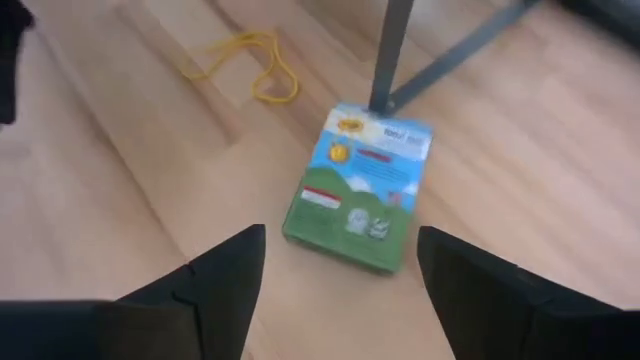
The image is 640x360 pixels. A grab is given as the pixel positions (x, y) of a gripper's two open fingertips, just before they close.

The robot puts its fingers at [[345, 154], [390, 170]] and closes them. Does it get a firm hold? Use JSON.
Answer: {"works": false, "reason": "too_narrow"}

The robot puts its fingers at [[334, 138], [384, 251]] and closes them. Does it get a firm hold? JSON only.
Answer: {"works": false, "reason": "too_narrow"}

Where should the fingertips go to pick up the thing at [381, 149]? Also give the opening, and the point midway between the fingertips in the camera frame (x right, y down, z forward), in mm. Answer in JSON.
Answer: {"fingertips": [[298, 169], [421, 209]], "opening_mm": 90, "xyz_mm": [29, 5, 229]}

